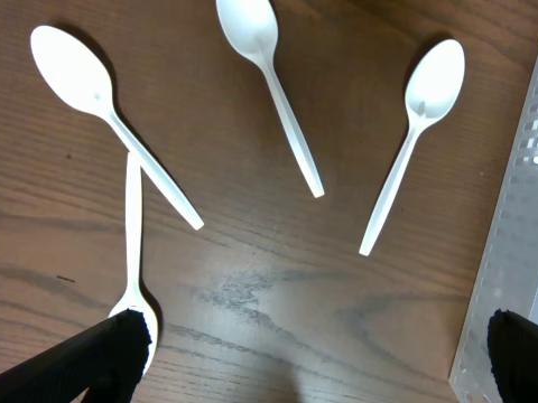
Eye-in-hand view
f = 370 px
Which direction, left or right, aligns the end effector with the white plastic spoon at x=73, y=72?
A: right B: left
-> B
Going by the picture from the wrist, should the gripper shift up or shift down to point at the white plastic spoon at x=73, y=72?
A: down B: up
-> B
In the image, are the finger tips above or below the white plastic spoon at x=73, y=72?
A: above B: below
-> B
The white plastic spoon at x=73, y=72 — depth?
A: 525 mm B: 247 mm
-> B
